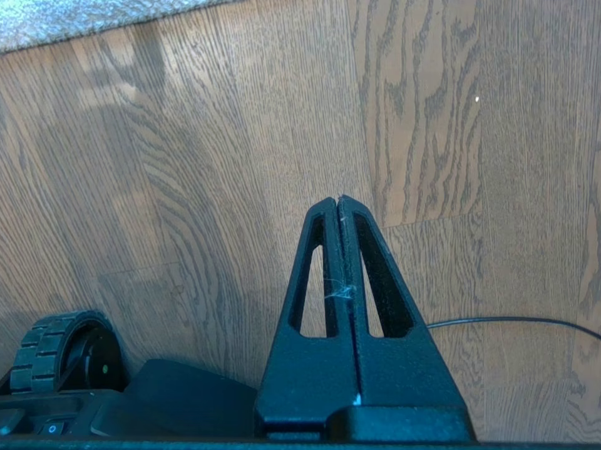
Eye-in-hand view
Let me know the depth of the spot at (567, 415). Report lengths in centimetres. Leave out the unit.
61.2

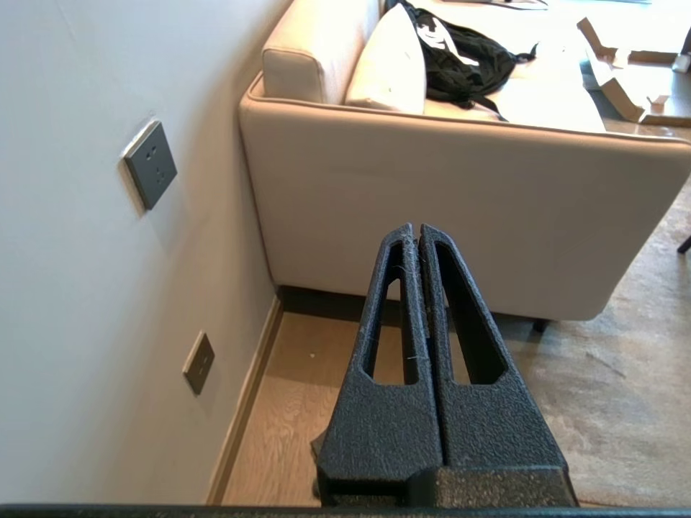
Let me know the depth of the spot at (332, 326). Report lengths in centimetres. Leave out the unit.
134.0

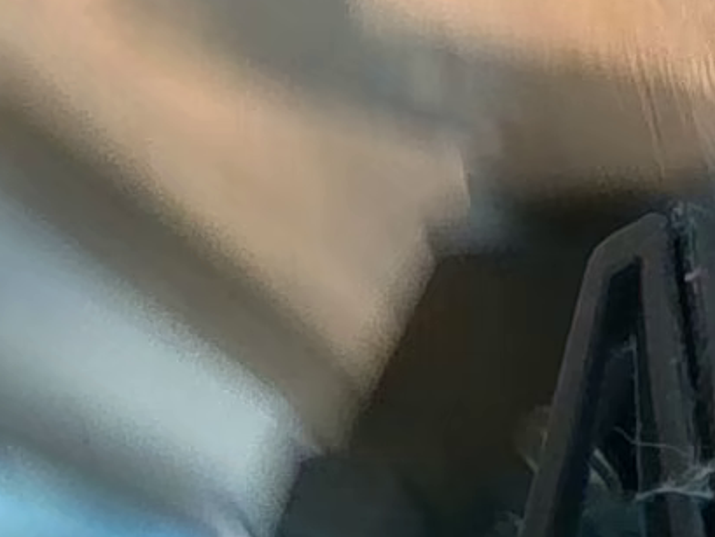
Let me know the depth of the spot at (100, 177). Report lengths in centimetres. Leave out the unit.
87.9

